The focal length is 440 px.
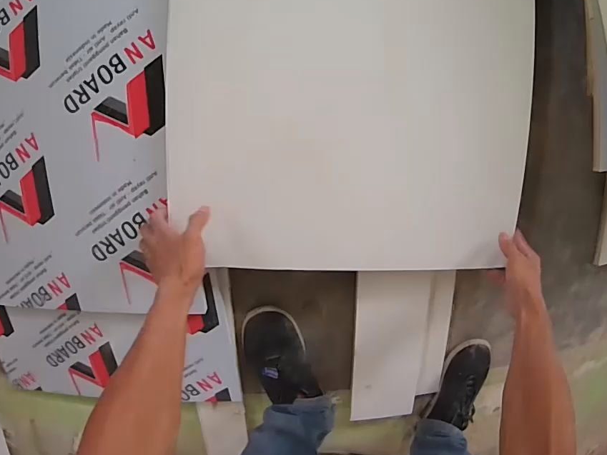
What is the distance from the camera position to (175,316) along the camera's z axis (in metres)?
0.46

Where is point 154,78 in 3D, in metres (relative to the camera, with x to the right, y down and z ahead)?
(-0.204, -0.201, 0.554)

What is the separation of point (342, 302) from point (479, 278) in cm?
24.5

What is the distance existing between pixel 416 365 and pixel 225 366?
1.102 ft

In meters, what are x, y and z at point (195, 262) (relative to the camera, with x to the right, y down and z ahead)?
(-0.126, 0.043, 0.511)

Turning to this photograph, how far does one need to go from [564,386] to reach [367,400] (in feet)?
1.43

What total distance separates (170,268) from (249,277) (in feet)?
0.76

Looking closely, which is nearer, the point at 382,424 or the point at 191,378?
the point at 191,378

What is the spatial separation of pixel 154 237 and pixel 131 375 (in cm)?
22.1

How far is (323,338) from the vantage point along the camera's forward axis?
2.488ft

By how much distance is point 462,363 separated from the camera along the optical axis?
761 millimetres

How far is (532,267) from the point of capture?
1.820 ft

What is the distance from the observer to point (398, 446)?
0.86m

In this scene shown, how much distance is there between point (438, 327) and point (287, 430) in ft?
1.03

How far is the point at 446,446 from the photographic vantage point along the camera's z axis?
2.304 ft

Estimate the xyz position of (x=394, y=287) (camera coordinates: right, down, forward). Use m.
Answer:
(0.147, 0.098, 0.702)

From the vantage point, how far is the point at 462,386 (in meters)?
0.76

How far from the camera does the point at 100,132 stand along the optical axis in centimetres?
57.5

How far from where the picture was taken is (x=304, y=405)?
0.68 metres

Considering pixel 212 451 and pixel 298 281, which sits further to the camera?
pixel 212 451
